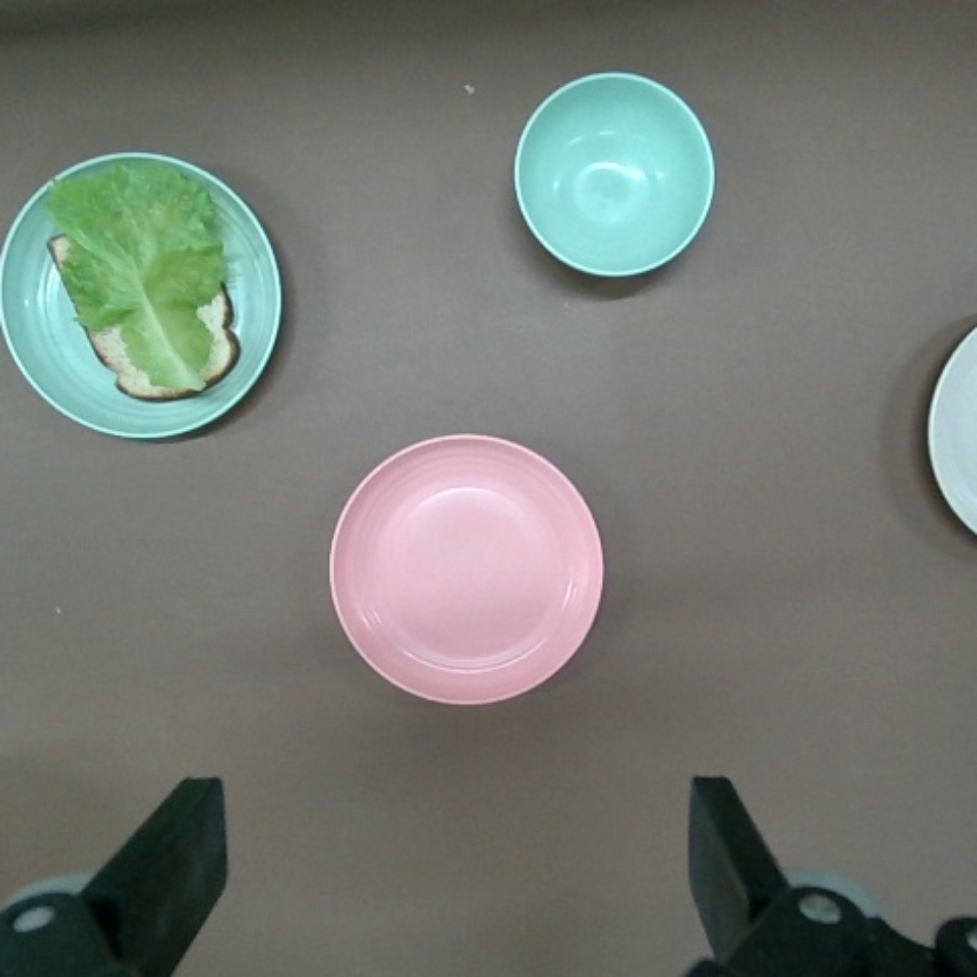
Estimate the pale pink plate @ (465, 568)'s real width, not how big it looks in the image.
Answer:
195 mm
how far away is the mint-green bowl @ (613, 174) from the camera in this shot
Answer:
565 mm
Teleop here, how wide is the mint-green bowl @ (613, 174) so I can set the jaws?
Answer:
136 mm
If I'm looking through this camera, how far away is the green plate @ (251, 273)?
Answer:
567 mm
